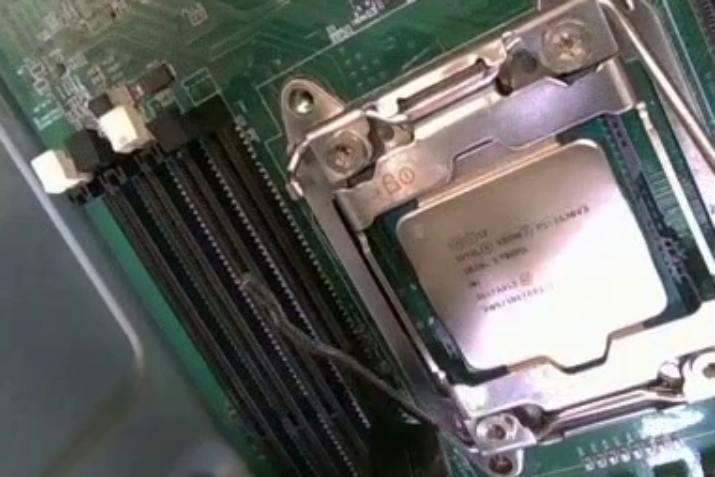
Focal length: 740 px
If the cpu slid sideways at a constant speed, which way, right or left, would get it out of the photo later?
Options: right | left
left

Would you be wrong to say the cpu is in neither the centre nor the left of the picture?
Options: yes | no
no

